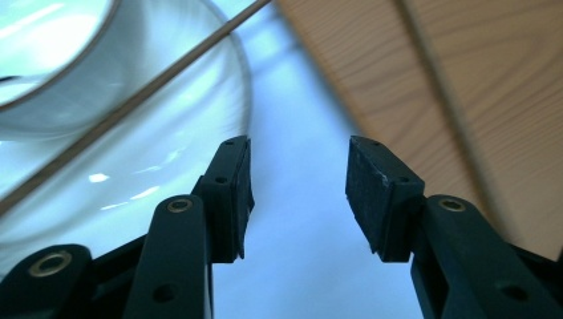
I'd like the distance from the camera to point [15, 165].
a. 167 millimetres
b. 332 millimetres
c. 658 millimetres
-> a
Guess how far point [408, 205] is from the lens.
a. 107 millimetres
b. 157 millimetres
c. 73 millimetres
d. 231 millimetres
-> c
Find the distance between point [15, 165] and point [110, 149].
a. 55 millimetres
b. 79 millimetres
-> a
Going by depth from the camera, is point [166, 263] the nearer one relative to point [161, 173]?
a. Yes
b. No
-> a
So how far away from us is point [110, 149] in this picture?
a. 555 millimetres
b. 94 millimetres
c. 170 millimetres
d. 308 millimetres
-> c
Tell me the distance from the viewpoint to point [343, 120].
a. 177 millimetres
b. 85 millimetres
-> a
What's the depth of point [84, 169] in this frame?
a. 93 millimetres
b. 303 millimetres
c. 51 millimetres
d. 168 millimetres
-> d
